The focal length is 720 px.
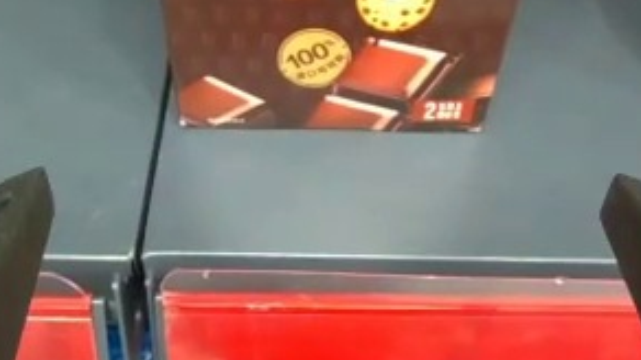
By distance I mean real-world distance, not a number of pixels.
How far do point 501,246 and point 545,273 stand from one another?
13 mm

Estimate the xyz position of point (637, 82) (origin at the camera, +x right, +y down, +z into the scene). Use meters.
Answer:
(0.102, -0.031, 0.238)

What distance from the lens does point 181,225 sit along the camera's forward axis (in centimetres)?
19.1

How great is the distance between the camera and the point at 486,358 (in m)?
0.194

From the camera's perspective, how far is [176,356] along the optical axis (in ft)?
0.611

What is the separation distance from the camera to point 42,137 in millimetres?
213

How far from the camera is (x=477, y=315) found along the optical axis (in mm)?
188

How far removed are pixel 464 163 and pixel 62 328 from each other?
0.121m

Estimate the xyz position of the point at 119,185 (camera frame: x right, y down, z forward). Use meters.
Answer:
(-0.057, 0.002, 0.201)

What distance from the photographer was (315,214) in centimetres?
19.6

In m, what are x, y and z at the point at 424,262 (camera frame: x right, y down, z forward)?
(0.026, 0.021, 0.186)

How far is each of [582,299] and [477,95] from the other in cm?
6.4

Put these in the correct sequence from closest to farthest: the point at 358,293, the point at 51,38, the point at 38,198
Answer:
1. the point at 38,198
2. the point at 358,293
3. the point at 51,38

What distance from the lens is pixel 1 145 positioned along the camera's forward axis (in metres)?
0.210

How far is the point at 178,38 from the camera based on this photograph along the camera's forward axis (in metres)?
0.195

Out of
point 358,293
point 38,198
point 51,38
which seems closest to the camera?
point 38,198

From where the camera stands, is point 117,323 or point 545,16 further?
point 545,16

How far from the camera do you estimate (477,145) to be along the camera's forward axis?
21.6 cm

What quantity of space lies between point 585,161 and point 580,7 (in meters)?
0.076

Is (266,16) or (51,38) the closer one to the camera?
(266,16)

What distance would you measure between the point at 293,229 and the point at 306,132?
0.038 metres

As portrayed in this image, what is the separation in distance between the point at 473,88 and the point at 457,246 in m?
0.048

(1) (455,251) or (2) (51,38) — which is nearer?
(1) (455,251)
